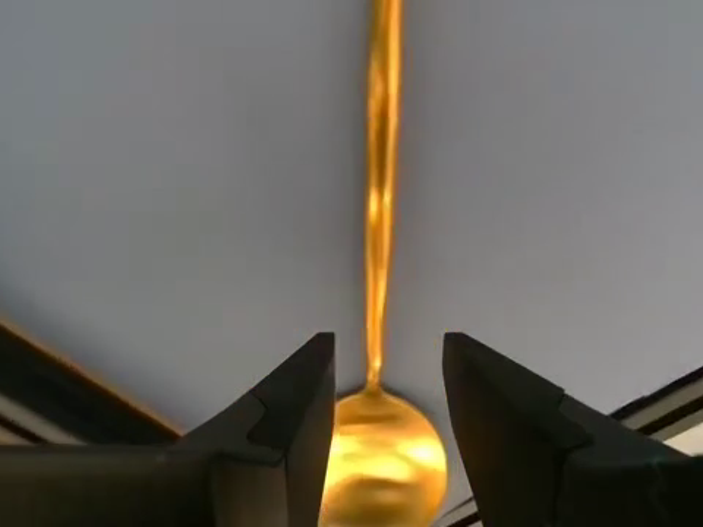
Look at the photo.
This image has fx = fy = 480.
Ranking the point at <116, 379> and the point at <626, 180> by depth, the farther comes out as the point at <116, 379>.
Along the camera's viewing axis, the point at <366, 258> is 127 millimeters out.
The straight-line distance between the point at <626, 180> and the point at <352, 41> is 78 millimeters.
Between the point at <366, 258> and the point at <339, 205>, the distance is 17 millimeters.
The vector from the point at <116, 379> to the point at <158, 177> has a length of 70 millimeters.
The depth of the point at <339, 205> is 121 millimeters.
The point at <352, 41> appears at a camera distance of 102 millimeters.
